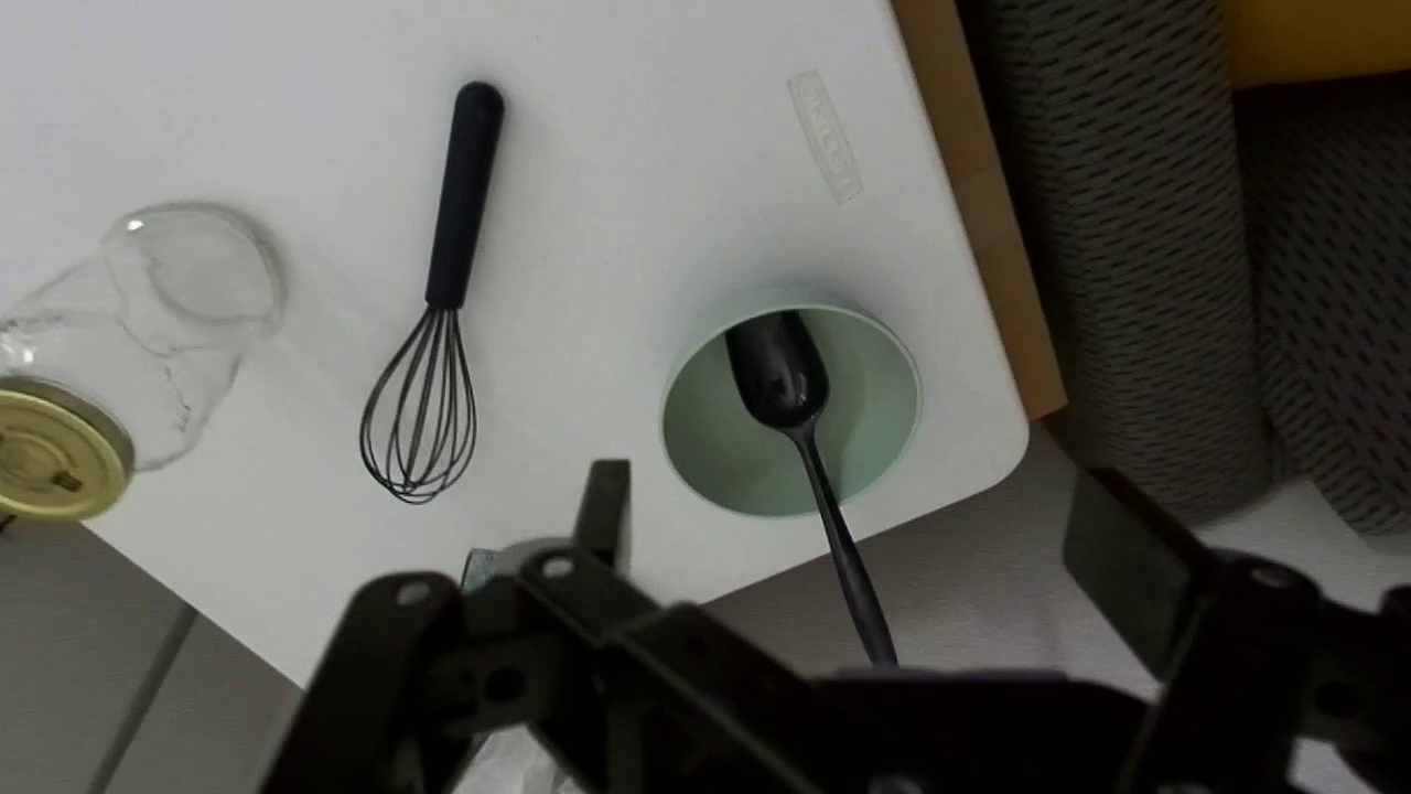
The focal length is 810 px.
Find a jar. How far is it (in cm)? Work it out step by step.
Pixel: (143, 354)
Edge pixels: (56, 278), (192, 447)
Apparent span = sqrt((192 - 56)^2 + (447 - 278)^2) = 217 px
True span ≈ 8.9 cm
Depth = focal length * true span / apparent span = 810 * 8.9 / 217 = 33.2 cm
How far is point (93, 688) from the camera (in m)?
0.918
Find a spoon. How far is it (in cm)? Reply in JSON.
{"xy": [784, 387], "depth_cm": 47.4}
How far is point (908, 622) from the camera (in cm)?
77.7
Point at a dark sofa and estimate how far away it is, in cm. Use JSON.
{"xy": [1124, 242], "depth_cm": 55.9}
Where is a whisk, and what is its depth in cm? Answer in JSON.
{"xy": [451, 264], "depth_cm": 44.2}
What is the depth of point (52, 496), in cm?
30.8
